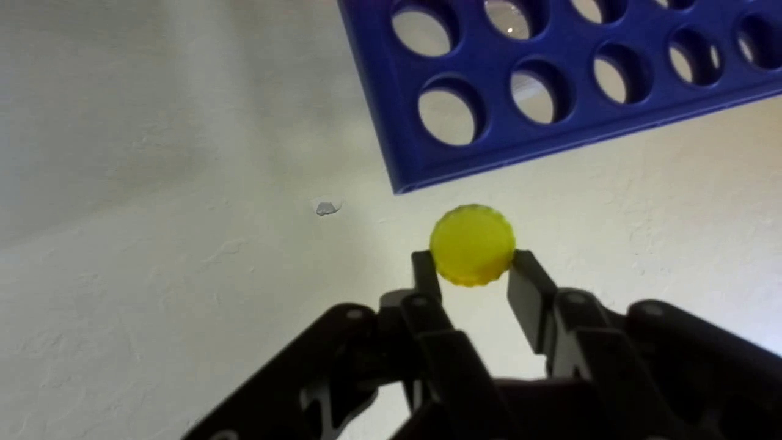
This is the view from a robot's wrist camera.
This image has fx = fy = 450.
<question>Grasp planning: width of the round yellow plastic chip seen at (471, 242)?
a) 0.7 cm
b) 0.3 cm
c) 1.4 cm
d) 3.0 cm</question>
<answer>d)</answer>
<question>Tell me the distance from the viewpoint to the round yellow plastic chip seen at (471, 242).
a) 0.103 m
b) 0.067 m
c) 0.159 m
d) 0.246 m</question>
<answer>c)</answer>
